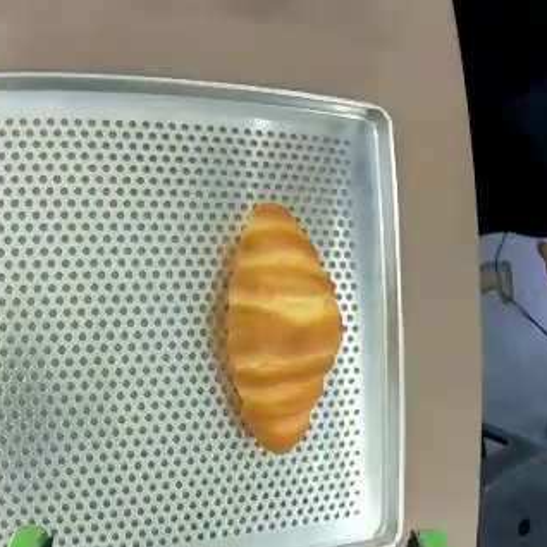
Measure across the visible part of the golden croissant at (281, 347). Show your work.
Real size ≈ 14.6 cm
Edges: (281, 205), (281, 453)
Apparent size = 453 − 205 = 248 px
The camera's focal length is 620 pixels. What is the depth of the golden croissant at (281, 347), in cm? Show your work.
Depth = focal length × real size / apparent size = 620 × 14.6 / 248 = 36.5 cm
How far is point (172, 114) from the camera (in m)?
0.358
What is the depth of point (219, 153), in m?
0.370
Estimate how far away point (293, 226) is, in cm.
35.5
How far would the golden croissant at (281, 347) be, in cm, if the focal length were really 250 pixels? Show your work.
Depth = focal length × real size / apparent size = 250 × 14.6 / 248 = 14.7 cm
